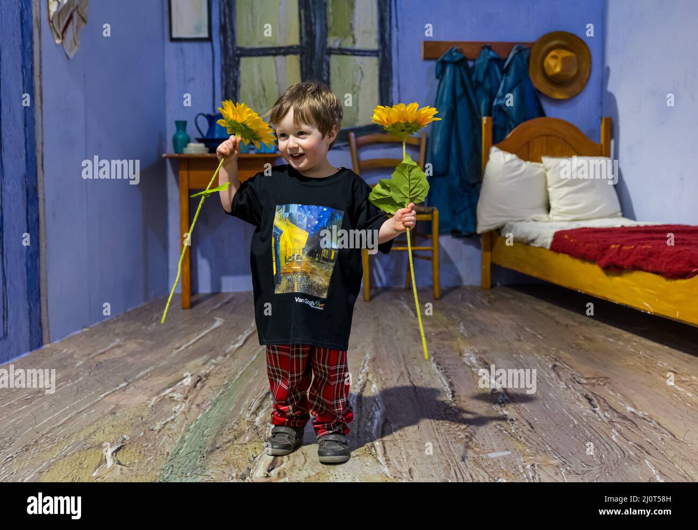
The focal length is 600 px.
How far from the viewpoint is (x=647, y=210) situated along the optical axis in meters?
3.31

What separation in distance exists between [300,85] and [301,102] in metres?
0.07

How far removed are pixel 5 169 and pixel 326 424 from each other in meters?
1.46

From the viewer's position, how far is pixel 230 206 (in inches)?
52.4

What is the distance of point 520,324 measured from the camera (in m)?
2.59

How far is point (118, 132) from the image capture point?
9.36 feet

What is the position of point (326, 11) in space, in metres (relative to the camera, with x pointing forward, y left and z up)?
(3.51, 0.13, 1.48)

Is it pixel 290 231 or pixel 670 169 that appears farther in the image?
pixel 670 169

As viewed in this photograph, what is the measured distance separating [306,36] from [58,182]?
1.78 metres

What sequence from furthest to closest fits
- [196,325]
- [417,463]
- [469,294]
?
[469,294]
[196,325]
[417,463]

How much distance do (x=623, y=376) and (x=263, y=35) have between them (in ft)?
8.88

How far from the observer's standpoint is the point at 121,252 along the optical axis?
2906mm

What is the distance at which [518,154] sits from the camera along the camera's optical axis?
3.51 meters

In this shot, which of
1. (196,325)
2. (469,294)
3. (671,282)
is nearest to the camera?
(671,282)

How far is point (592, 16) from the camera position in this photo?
3680 mm

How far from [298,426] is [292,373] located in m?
0.14

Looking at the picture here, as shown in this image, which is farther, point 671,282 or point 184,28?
point 184,28

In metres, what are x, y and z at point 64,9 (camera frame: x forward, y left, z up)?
(2.30, 1.09, 0.98)

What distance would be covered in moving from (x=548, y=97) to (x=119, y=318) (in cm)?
277

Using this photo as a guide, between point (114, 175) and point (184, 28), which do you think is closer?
point (114, 175)

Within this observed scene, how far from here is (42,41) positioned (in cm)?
221

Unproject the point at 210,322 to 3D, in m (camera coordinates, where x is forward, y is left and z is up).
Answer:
(2.70, 0.62, -0.26)

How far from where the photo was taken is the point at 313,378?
53.6 inches
